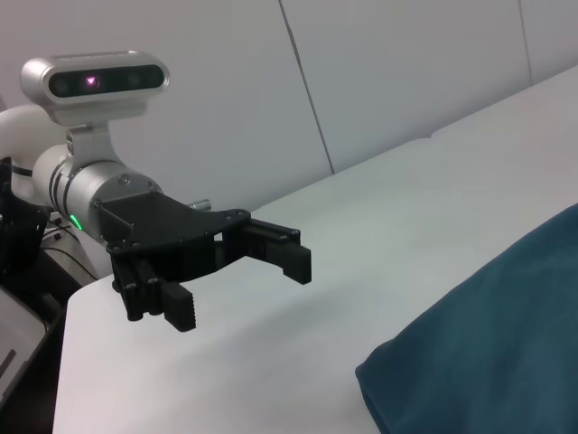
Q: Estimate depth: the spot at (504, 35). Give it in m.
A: I'd estimate 0.907 m.
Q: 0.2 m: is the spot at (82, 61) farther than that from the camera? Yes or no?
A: Yes.
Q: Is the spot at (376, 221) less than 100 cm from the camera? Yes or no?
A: Yes.
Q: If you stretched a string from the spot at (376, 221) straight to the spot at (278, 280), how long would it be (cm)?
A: Around 14.6 cm.
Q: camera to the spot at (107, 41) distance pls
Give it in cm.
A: Maybe 73.9 cm.
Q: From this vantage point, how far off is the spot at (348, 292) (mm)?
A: Approximately 550 mm.
